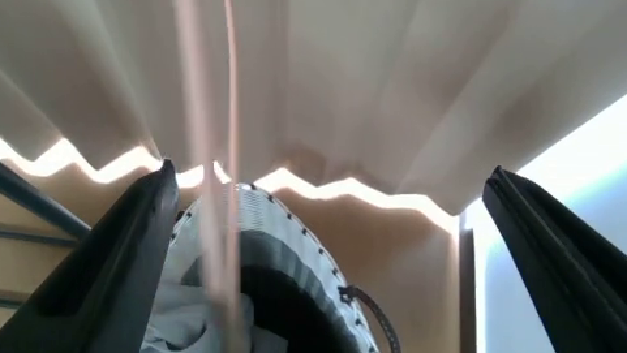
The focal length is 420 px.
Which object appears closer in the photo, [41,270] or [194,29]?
[194,29]

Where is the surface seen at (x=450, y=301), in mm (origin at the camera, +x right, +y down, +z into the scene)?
(327, 301, 1010)

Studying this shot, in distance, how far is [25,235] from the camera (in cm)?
93.9

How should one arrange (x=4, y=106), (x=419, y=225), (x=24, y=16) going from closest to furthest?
(x=24, y=16), (x=4, y=106), (x=419, y=225)

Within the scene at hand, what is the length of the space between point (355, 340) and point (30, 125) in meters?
0.79

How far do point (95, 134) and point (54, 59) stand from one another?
27.3 centimetres

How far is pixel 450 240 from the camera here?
106.6cm

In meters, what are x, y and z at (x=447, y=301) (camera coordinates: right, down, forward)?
(0.320, 0.301, 1.010)

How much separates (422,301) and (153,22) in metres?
0.82

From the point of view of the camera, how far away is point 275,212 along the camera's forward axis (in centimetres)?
61.6

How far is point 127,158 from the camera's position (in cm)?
101.4

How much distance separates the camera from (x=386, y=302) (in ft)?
3.28

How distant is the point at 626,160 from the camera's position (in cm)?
58.3

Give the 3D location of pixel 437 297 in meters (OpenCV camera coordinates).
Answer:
(0.296, 0.293, 1.014)

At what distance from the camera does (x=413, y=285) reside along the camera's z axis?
1.02m

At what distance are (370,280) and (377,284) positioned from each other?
0.02m

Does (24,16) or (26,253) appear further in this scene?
(26,253)

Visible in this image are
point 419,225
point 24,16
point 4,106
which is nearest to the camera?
point 24,16

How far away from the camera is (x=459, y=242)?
1058mm

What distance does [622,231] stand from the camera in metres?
0.58

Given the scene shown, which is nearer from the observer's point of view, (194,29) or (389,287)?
(194,29)

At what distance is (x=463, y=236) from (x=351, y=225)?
0.914 ft

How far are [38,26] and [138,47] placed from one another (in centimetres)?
13.7
